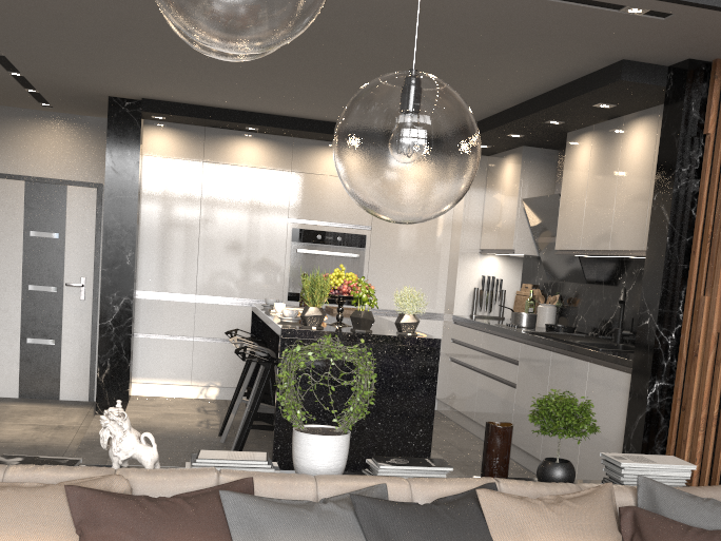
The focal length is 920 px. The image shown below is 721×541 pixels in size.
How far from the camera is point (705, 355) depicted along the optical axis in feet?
14.0

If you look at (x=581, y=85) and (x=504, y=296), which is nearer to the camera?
(x=581, y=85)

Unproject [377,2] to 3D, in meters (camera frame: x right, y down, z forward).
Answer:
(0.08, -1.14, 4.16)

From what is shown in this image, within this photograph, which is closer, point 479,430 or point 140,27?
point 140,27

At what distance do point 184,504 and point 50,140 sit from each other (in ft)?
22.2

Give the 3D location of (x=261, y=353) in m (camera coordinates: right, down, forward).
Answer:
(-0.63, 0.54, 5.95)

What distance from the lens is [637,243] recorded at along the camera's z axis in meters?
5.28

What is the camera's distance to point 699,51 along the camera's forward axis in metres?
4.39

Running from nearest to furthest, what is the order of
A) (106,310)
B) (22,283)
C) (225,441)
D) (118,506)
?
(118,506) < (225,441) < (106,310) < (22,283)

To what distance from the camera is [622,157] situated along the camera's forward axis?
559cm

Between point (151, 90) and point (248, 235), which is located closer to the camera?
point (151, 90)

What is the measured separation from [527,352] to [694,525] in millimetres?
3301

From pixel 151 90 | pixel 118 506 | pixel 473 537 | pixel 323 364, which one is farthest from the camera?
pixel 151 90

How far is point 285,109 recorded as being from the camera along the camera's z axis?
7.34m

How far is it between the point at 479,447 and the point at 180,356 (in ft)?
9.15

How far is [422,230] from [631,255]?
323 centimetres

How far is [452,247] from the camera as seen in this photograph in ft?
27.4

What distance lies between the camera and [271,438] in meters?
6.55

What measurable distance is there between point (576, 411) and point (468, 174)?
2311mm

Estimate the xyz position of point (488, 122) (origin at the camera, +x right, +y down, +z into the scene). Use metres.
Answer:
(0.92, -1.04, 6.76)

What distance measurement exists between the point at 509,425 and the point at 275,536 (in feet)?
4.03

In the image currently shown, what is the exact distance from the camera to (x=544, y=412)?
11.7 feet

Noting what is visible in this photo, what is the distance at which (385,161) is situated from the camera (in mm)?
1420
